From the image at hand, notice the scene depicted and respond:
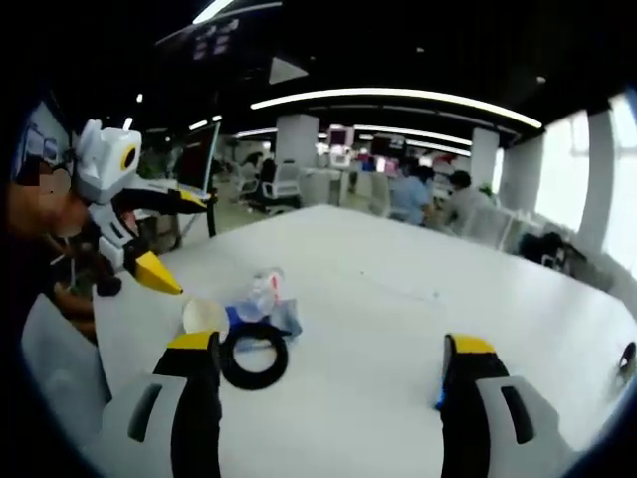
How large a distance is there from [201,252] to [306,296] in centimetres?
36.6

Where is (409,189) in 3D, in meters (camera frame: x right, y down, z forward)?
(0.916, -0.588, 2.200)

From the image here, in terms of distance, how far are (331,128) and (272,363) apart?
3.815 metres

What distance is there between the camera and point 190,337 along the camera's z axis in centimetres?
8.2

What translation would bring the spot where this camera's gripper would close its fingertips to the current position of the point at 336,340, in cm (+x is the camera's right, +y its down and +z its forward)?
(0.3, 10.7, 19.6)

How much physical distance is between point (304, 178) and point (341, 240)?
3.153 m

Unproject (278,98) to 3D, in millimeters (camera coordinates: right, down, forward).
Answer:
(-1185, -3429, 4080)

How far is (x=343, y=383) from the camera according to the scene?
0.244 m

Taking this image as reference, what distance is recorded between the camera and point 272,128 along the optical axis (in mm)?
5308

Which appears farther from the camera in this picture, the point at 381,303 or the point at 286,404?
the point at 381,303

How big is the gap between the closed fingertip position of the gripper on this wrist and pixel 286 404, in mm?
180

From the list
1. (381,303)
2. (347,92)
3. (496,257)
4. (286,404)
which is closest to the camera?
(286,404)

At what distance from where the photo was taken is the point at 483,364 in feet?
0.194

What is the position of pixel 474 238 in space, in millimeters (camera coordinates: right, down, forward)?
(1223, -30, 1463)

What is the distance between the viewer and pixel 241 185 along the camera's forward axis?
369.5 centimetres

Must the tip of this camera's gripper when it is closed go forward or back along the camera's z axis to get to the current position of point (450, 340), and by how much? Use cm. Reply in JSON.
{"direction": "back", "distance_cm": 3.8}

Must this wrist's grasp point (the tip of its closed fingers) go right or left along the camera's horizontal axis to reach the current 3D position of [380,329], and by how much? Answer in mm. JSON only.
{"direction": "right", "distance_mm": 84}

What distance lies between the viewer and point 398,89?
2926mm

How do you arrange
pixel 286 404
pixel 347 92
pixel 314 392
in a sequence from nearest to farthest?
pixel 286 404
pixel 314 392
pixel 347 92

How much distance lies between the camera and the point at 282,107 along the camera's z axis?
5.014 m

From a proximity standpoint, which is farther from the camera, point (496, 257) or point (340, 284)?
point (496, 257)

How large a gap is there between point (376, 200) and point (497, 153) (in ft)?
14.387

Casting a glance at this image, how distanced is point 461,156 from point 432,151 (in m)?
0.867

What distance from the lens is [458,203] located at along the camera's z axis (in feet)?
5.480

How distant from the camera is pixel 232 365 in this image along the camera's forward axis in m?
0.237

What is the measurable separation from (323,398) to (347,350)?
0.098 metres

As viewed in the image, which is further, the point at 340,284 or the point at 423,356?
the point at 340,284
